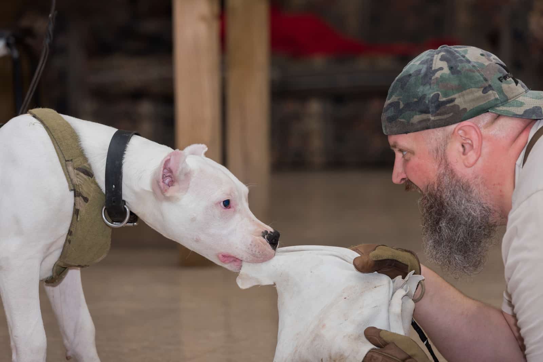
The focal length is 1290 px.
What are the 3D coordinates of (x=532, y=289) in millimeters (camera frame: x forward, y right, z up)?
(2236, 451, -189)

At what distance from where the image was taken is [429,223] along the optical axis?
117 inches

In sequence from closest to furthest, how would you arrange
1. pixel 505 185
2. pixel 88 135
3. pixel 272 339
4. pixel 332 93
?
1. pixel 505 185
2. pixel 88 135
3. pixel 272 339
4. pixel 332 93

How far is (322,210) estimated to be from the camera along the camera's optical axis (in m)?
9.45

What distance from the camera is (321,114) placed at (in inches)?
637

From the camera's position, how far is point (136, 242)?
24.1ft

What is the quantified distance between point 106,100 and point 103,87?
257mm

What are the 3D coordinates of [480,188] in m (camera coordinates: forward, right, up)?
(2.76, 0.45, -0.02)

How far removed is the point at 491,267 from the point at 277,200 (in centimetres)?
472

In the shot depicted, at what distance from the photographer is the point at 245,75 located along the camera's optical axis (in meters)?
6.98

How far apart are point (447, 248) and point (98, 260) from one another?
905 millimetres

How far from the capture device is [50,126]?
3.12 metres

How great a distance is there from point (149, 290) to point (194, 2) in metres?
1.39

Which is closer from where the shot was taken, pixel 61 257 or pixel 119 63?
pixel 61 257

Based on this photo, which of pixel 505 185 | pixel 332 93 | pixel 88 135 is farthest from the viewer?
pixel 332 93

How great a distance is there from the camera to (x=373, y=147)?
16547mm

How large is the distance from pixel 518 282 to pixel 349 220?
6.26 metres

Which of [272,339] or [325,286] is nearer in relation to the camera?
[325,286]

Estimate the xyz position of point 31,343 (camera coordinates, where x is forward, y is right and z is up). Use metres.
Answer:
(2.91, -0.54, -0.37)

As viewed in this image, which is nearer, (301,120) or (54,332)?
(54,332)

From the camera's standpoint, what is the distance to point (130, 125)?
1593 centimetres

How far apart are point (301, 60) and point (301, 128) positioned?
0.86 metres

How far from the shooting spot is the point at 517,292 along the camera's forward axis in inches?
91.0
